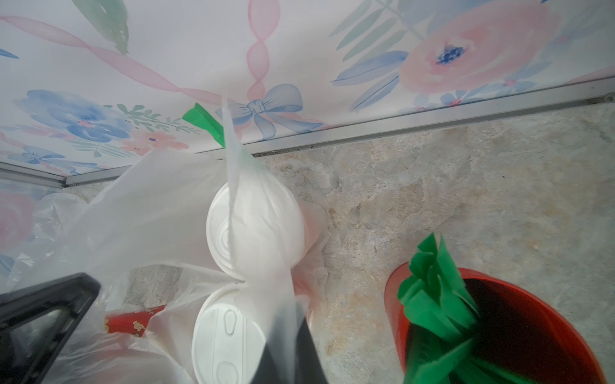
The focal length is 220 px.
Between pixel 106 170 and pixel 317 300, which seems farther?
pixel 106 170

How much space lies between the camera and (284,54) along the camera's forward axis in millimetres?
246

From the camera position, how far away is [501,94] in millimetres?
305

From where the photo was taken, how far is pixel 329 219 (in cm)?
33.9

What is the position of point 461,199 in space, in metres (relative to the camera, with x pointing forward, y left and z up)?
(0.285, -0.222, -0.009)

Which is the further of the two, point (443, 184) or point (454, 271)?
point (443, 184)

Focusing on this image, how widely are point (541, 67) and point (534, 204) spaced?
0.156 metres

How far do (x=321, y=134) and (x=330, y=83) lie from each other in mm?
97

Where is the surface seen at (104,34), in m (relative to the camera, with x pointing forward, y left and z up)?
(0.221, 0.194, 0.152)

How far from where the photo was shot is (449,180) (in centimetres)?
29.4

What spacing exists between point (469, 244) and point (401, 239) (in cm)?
7.8

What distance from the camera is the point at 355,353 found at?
293 mm

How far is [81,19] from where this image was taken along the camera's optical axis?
0.206 metres

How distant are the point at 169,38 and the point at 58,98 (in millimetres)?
230

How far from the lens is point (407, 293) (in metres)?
0.106

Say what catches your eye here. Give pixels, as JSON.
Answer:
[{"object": "clear carrier bag", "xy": [150, 213]}]

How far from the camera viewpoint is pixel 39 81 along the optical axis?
0.281m

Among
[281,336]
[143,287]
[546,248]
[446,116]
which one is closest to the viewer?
[281,336]
